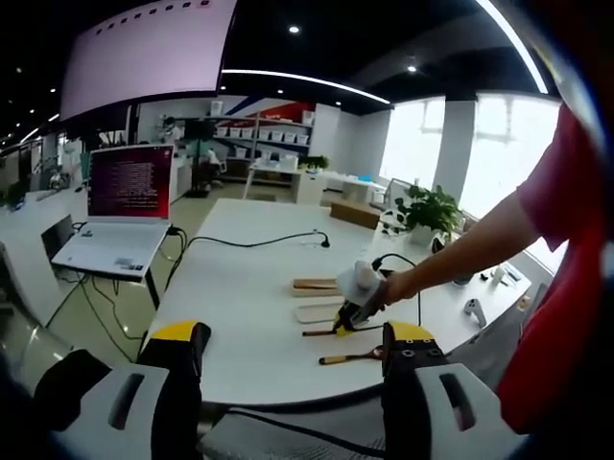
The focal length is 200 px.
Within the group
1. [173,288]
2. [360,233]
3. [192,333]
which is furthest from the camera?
[360,233]

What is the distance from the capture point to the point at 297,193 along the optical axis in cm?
345.6

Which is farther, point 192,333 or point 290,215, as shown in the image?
point 290,215

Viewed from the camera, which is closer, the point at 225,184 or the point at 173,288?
the point at 173,288

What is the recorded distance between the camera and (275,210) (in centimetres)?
119.2

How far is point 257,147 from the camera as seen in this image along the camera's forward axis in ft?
18.183

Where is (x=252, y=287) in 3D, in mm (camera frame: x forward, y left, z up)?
(542, 132, -151)

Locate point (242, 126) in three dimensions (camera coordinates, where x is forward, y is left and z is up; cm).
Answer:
(530.6, 172.9, 320.1)

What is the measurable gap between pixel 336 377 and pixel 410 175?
417.6 cm

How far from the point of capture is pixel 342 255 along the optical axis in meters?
0.798

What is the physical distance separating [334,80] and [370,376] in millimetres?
5182

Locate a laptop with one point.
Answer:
(121, 206)

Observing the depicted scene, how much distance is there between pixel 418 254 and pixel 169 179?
1.135m

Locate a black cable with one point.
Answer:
(250, 245)

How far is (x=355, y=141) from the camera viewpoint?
19.307 feet

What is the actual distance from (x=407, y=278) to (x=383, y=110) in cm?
565.8

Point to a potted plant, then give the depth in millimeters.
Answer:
(429, 209), 989 millimeters

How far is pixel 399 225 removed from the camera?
1.056 metres

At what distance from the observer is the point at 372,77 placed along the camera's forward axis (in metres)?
3.168

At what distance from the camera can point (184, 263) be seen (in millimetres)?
571
